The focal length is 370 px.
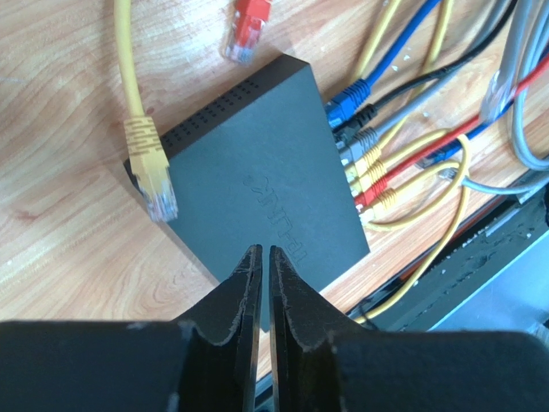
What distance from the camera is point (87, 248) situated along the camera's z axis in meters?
0.19

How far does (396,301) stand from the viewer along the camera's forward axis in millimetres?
399

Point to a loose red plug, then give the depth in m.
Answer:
(248, 34), 0.177 m

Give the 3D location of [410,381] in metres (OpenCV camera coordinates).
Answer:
(0.011, 0.014, 0.030)

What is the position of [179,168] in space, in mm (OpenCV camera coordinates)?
(-43, -17, 169)

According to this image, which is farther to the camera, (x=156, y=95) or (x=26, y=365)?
(x=156, y=95)

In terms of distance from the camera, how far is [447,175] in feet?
1.07

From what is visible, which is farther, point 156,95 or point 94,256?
point 94,256

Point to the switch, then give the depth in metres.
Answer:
(257, 180), 0.196 metres

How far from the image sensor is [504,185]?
396 millimetres

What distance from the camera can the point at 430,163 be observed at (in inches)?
11.94

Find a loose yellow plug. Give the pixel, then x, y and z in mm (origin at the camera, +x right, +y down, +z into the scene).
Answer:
[154, 176], at (-50, -12, 152)

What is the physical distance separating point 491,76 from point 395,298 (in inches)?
8.66

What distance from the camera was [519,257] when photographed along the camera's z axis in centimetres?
51.7

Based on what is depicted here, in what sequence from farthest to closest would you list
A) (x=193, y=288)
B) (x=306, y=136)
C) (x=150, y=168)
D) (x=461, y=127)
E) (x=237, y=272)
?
1. (x=461, y=127)
2. (x=193, y=288)
3. (x=306, y=136)
4. (x=150, y=168)
5. (x=237, y=272)

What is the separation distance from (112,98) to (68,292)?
4.36 inches

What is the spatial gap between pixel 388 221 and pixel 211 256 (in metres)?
0.18

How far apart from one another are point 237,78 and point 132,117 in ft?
0.20

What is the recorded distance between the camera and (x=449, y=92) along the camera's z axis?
0.28m

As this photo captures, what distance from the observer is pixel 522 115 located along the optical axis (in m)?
0.34
